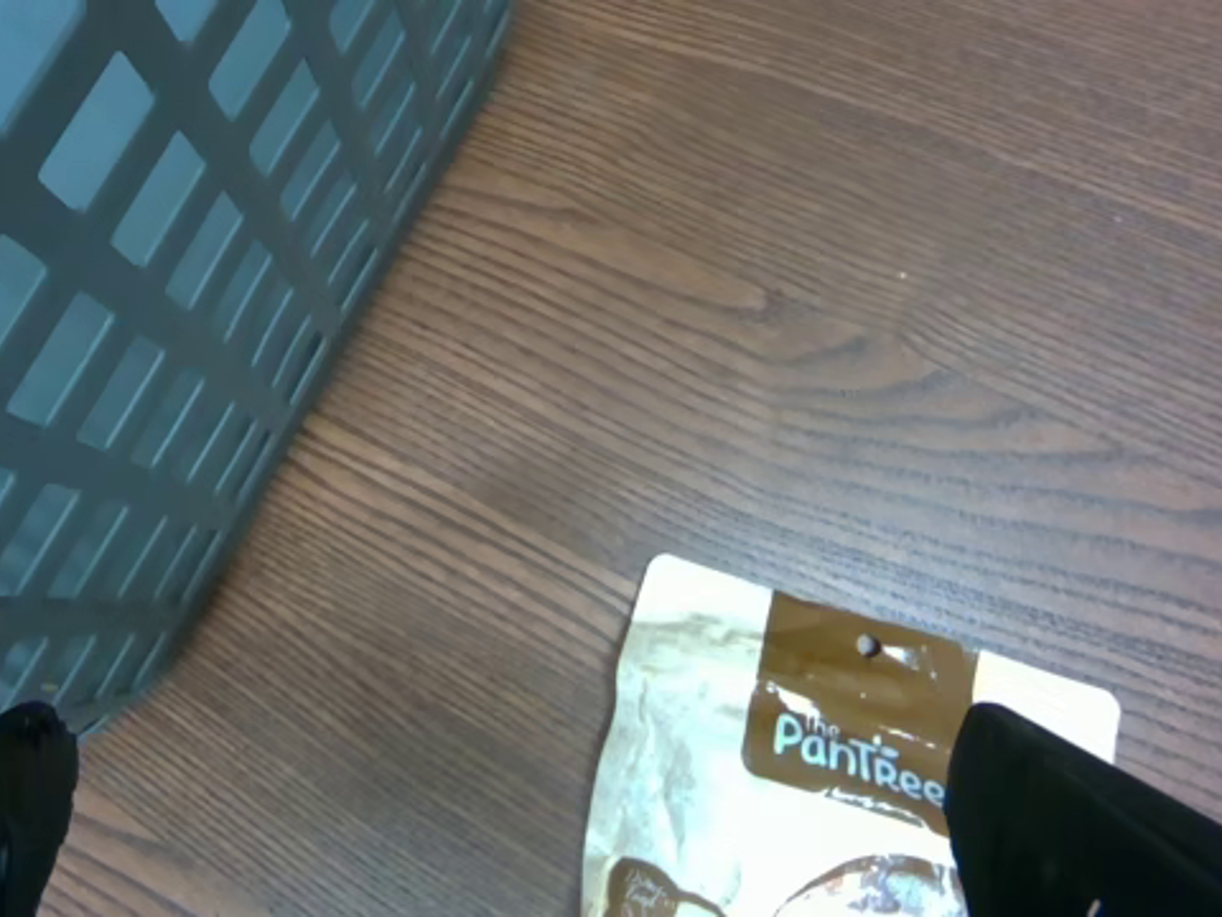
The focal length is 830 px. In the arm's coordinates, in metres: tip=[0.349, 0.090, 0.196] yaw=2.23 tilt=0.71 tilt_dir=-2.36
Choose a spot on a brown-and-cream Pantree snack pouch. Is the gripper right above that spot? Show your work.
Brown-and-cream Pantree snack pouch: pixel (790, 704)
Where the gripper would land: (549, 700)
Error right in the picture ~ 0.078 m
Error up in the picture ~ 0.001 m
Picture right, in the arm's axes = (cos(yaw), sin(yaw)) = (cos(2.23), sin(2.23)) = (-0.612, 0.790)
Picture up, in the arm's axes = (-sin(yaw), cos(yaw)) = (-0.790, -0.612)
Move = error right * picture right + error up * picture up = 0.078 * (-0.612, 0.790) + 0.001 * (-0.790, -0.612) = (-0.049, 0.061) m
New position = tip + move = (0.349, 0.090) + (-0.049, 0.061) = (0.300, 0.151) m
Length of the move = sqrt((-0.049)**2 + 0.061**2) = 0.078 m
Lined up (within 0.02 m)? 0.078 >= 0.02, so no
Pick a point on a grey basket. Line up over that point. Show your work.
Grey basket: pixel (49, 207)
Where the gripper would land: (549, 700)
Error right in the picture ~ -0.078 m
Error up in the picture ~ 0.084 m
Picture right, in the arm's axes = (cos(yaw), sin(yaw)) = (cos(2.23), sin(2.23)) = (-0.612, 0.790)
Picture up, in the arm's axes = (-sin(yaw), cos(yaw)) = (-0.790, -0.612)
Move = error right * picture right + error up * picture up = -0.078 * (-0.612, 0.790) + 0.084 * (-0.790, -0.612) = (-0.019, -0.113) m
New position = tip + move = (0.349, 0.090) + (-0.019, -0.113) = (0.330, -0.023) m
Length of the move = sqrt((-0.019)**2 + (-0.113)**2) = 0.115 m
Lined up before the move (within 0.02 m)? 0.115 >= 0.02, so no
